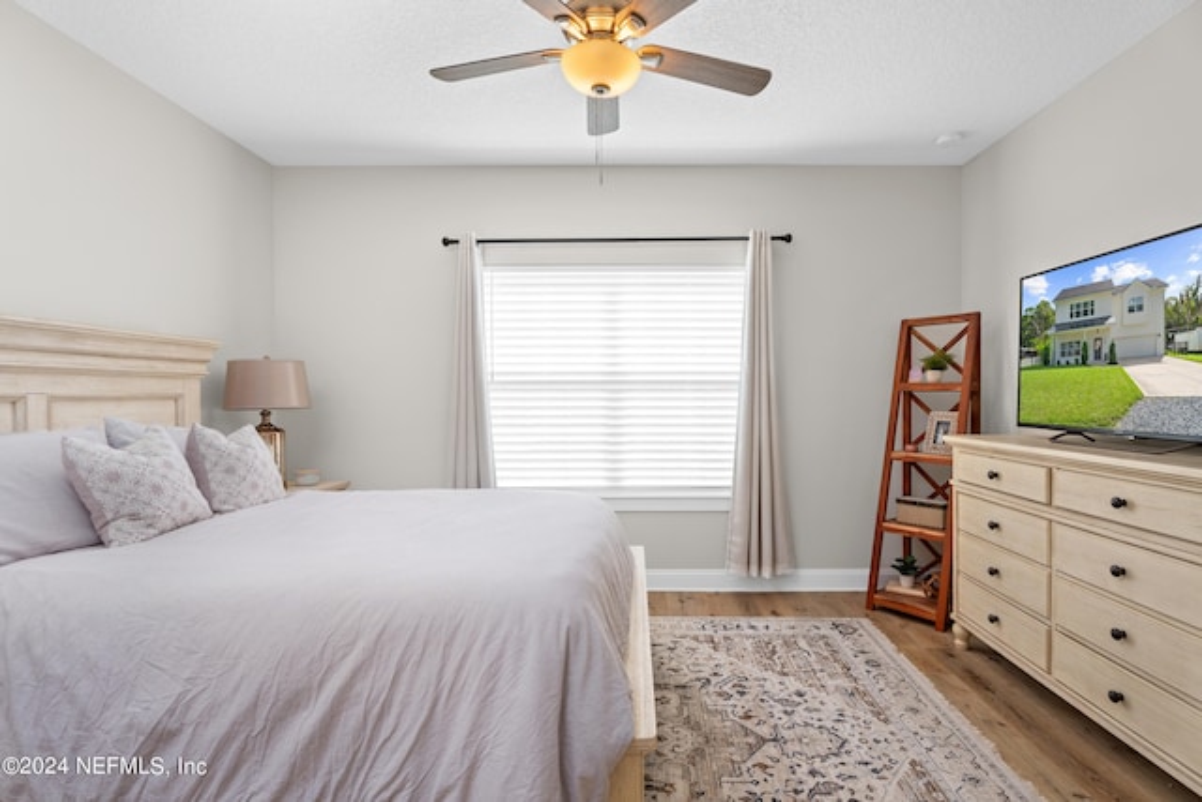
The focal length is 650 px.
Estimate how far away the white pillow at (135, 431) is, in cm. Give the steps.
Edges: (104, 430), (186, 442)
Real size ≈ 29.8 cm
Size in the image = √((186 − 104)² + (442 − 430)²) = 83 px
Distance = focal length × real size ÷ size in the image = 650 × 29.8 ÷ 83 = 233.4 cm
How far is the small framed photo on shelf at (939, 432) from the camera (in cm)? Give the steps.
Edges: (945, 410), (935, 453)
Real size ≈ 24.7 cm
Size in the image = √((945 − 935)² + (453 − 410)²) = 44 px
Distance = focal length × real size ÷ size in the image = 650 × 24.7 ÷ 44 = 364.9 cm
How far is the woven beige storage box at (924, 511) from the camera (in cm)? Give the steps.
Edges: (895, 510), (946, 515)
Real size ≈ 28.6 cm
Size in the image = √((946 − 895)² + (515 − 510)²) = 51 px
Distance = focal length × real size ÷ size in the image = 650 × 28.6 ÷ 51 = 364.5 cm
